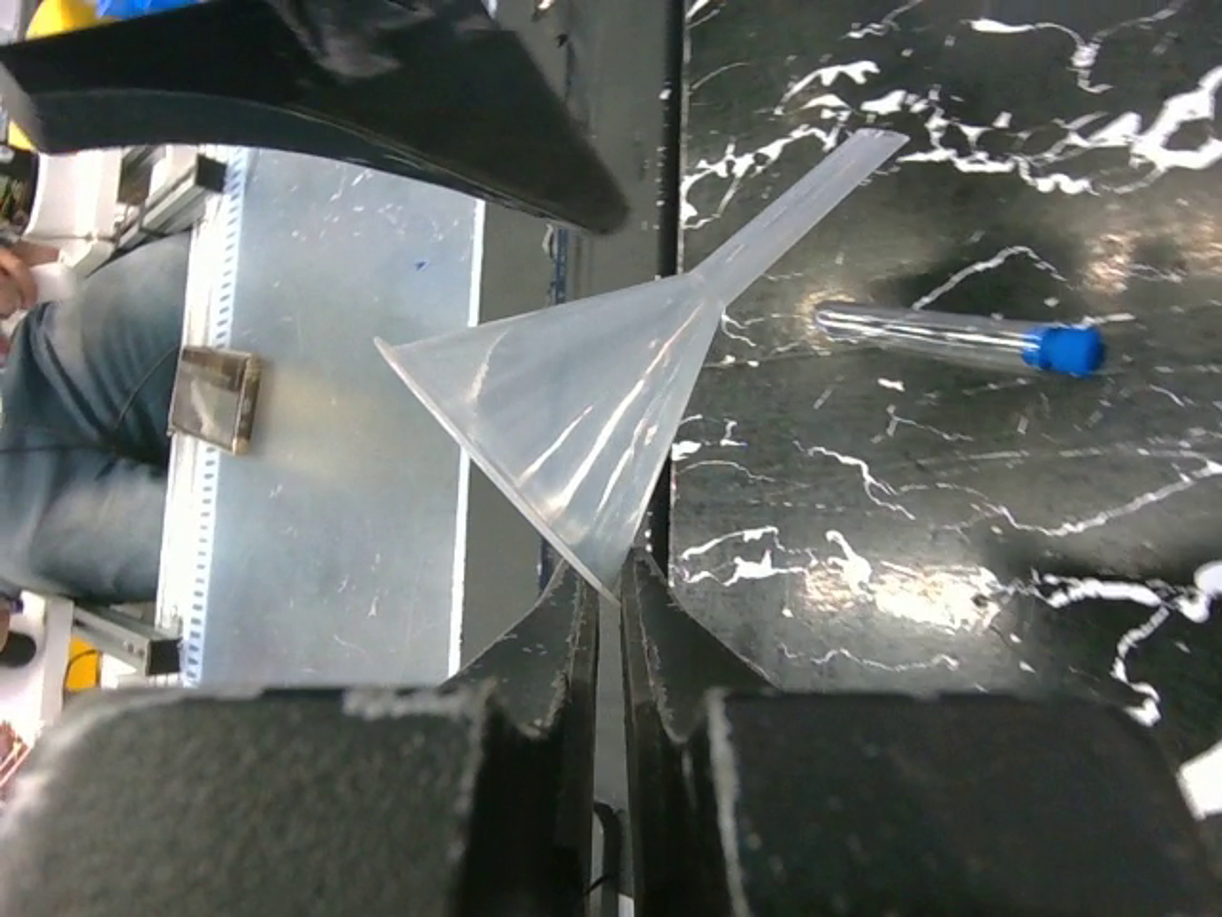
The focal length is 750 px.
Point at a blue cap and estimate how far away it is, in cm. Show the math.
Position in the image: (1062, 348)
Endpoints: (1062, 374), (1065, 326)
Apparent size = √((1065 − 1062)² + (374 − 326)²) = 48 px
Actual size ≈ 1.3 cm
Distance = focal length × actual size ÷ apparent size = 750 × 1.3 ÷ 48 = 20.3 cm
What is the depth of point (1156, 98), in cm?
20.5
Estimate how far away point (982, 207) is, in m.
0.234
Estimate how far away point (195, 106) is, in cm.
14.1
